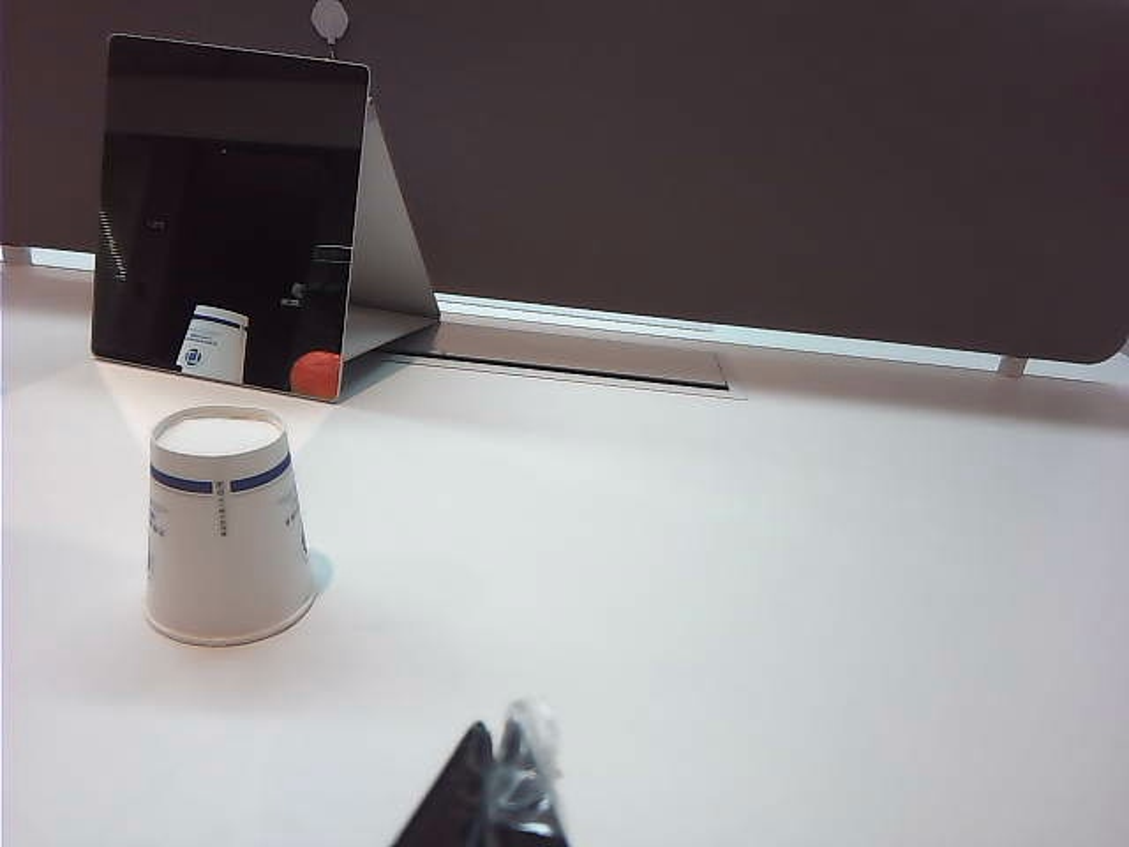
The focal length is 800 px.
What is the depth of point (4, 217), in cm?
76.2
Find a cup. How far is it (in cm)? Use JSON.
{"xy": [230, 560], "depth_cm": 33.7}
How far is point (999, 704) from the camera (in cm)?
36.7
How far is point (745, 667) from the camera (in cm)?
37.1
